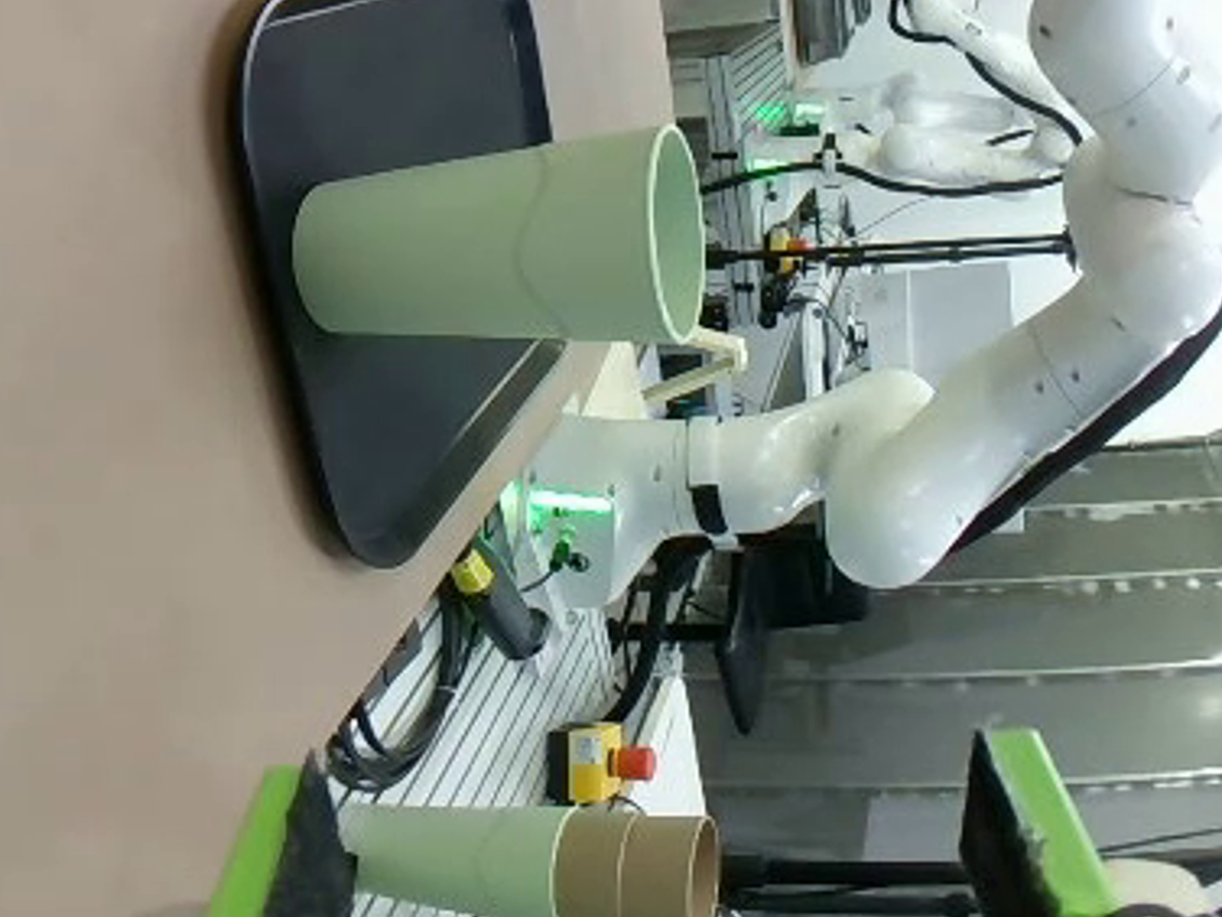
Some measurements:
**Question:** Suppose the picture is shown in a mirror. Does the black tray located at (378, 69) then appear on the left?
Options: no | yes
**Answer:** no

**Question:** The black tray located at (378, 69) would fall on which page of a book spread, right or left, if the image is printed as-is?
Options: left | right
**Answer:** left

